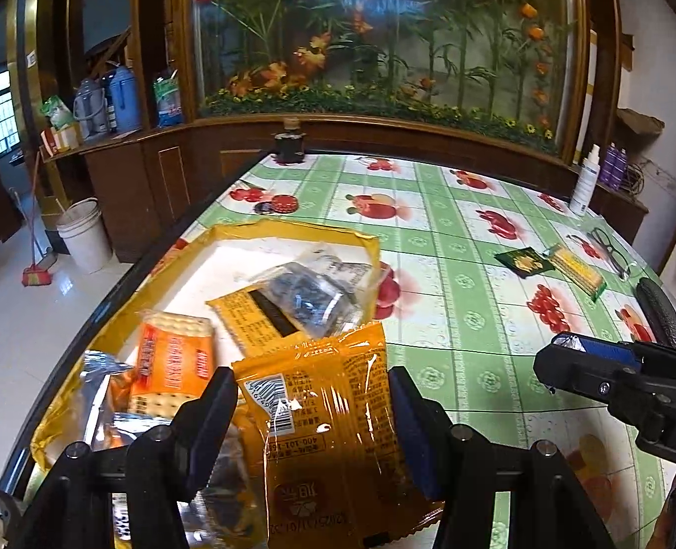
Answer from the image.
The spot at pixel (x=296, y=190) lies at roughly 48 cm from the camera.
From the lens, the spot at pixel (x=87, y=272) is about 141 cm away.
The distance from the camera to the spot at pixel (x=268, y=70) exceeds that to the spot at pixel (x=233, y=231) by 76 cm.
The distance of the spot at pixel (x=268, y=70) from the spot at pixel (x=247, y=281) is about 119 cm.
The spot at pixel (x=352, y=106) sits 118 cm from the camera.
Between the spot at pixel (x=247, y=281) and the spot at pixel (x=231, y=150), the one lying at greater depth is the spot at pixel (x=231, y=150).
A string stretched from the spot at pixel (x=352, y=106) to the spot at pixel (x=231, y=150) would measure 57 cm.
